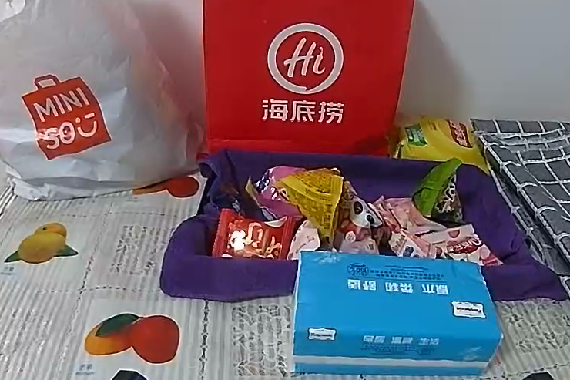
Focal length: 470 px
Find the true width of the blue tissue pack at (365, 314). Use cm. 9.2 centimeters.
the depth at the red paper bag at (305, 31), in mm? 479 millimeters.
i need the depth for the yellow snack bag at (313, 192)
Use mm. 427 millimeters.
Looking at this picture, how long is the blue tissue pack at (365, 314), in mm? 152 millimeters.
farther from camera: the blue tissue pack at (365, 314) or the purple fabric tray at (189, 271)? The purple fabric tray.
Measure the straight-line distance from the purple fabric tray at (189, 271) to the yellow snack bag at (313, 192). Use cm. 13.1 centimeters.
